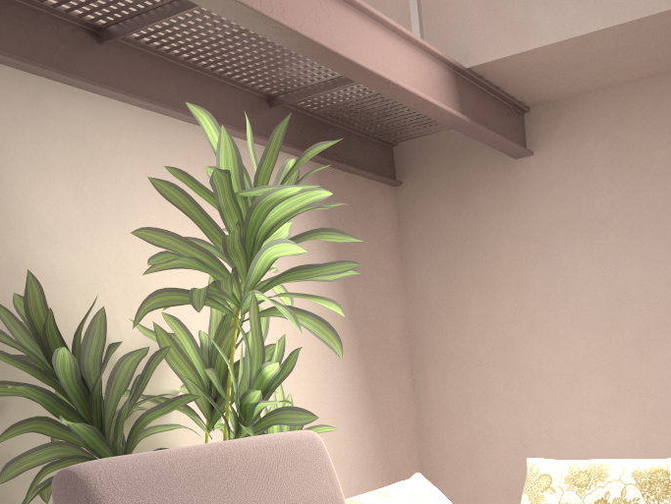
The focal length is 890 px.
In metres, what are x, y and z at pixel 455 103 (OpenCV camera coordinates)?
(0.47, -0.55, 3.71)

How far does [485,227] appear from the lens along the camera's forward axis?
442cm

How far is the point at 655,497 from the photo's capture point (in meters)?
2.35

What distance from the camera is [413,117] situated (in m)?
4.30

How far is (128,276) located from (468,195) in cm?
197

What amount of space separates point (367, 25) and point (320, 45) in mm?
378

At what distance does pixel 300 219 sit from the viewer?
3.95m

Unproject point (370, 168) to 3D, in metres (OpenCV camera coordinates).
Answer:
(0.17, -0.38, 4.50)

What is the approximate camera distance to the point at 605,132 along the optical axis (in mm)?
4145

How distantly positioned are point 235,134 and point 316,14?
816mm

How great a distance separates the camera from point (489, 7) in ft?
12.3

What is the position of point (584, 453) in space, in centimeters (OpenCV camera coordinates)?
(116, 90, 403)

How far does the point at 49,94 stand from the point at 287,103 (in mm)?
1105

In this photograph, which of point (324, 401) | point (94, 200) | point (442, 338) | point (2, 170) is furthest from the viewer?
point (442, 338)

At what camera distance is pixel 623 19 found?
346 cm

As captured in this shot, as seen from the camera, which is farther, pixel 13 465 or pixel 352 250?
pixel 352 250

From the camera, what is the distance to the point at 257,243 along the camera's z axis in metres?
2.60

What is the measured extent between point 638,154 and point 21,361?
2.84 meters

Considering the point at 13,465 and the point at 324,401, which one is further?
the point at 324,401

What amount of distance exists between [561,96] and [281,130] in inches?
79.6

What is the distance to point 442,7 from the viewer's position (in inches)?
152

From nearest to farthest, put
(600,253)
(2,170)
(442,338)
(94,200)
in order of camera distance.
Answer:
(2,170)
(94,200)
(600,253)
(442,338)

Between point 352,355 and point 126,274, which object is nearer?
point 126,274
